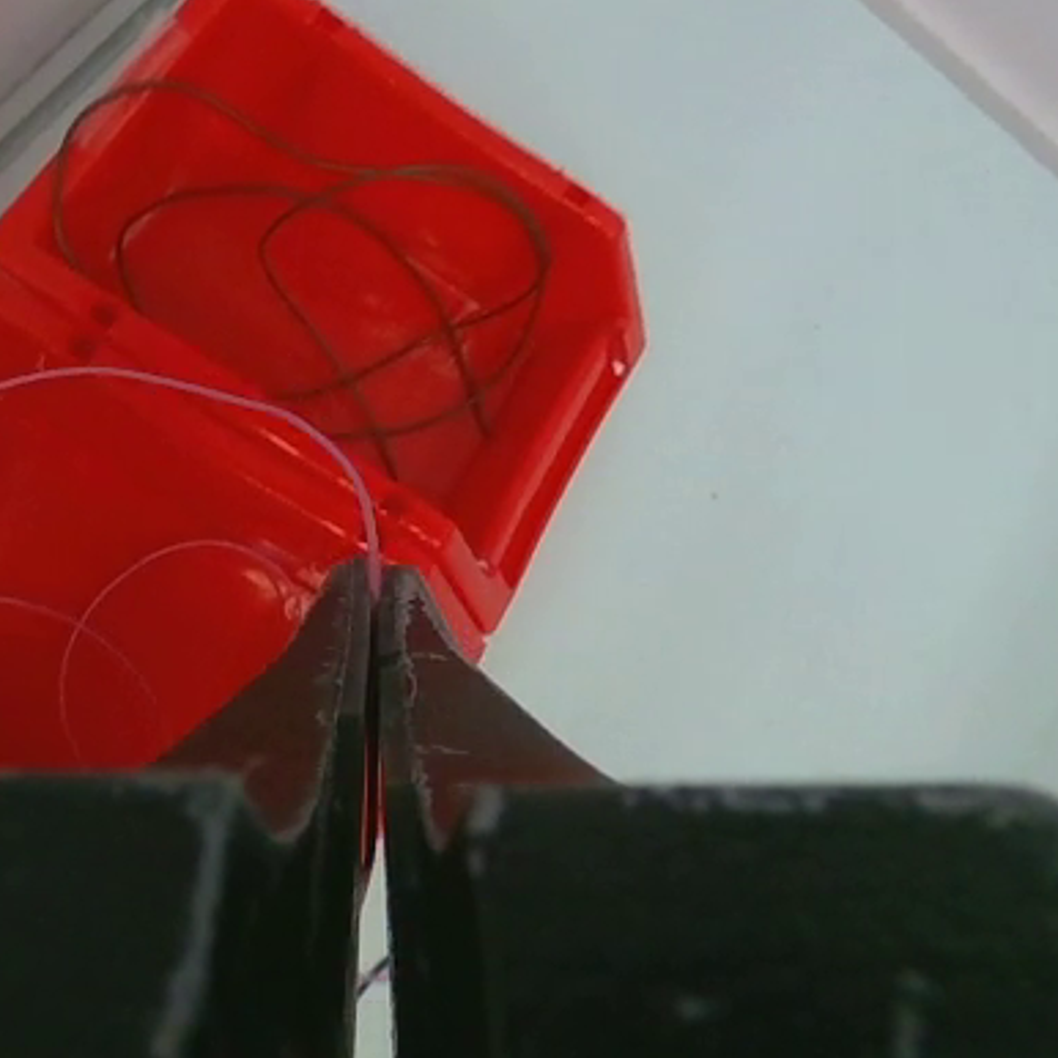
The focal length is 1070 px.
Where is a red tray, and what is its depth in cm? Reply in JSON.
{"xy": [335, 302], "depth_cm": 37.1}
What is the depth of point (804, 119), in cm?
45.4
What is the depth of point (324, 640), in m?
0.112
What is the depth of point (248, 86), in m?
0.322
